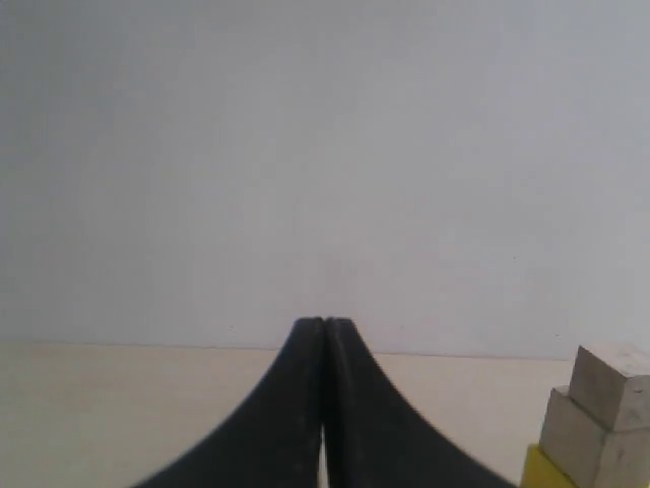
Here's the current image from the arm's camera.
Can you measure the surface at x=199, y=121 to the surface at x=137, y=459?
Approx. 15 inches
From where the camera stands, is the surface at x=530, y=327 or the surface at x=199, y=121 closer?
The surface at x=199, y=121
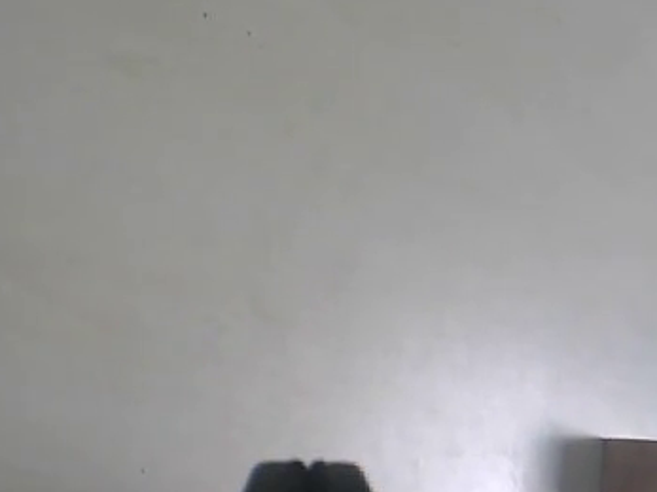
Can you measure the surface at x=250, y=487 to the surface at x=470, y=455?
Approx. 11 inches
From where the camera stands, is the surface at x=389, y=464 or the surface at x=553, y=301 closer?
The surface at x=389, y=464
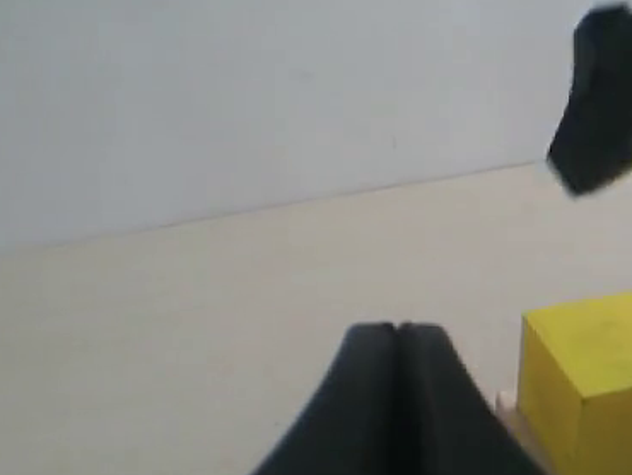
Can you measure the surface at x=190, y=458 to the surface at x=224, y=57?
Approx. 13 inches
From where the camera stands, is the surface at x=108, y=132 or the surface at x=190, y=458 closer?
The surface at x=190, y=458
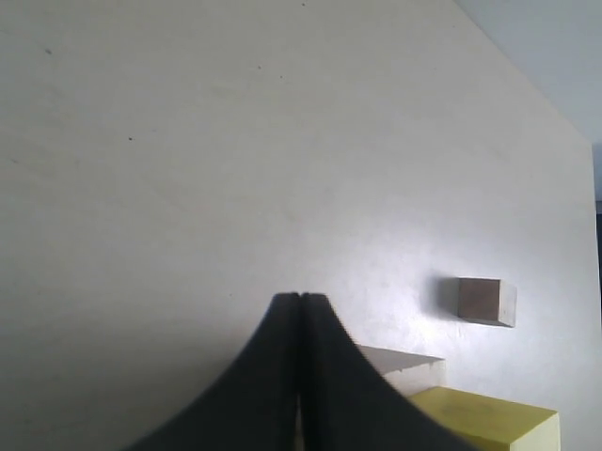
Can you measure the surface at x=176, y=132 to the surface at x=87, y=171?
Approx. 2 inches
From where the camera stands, is the surface at x=148, y=384 or the surface at x=310, y=209 closer?
The surface at x=148, y=384
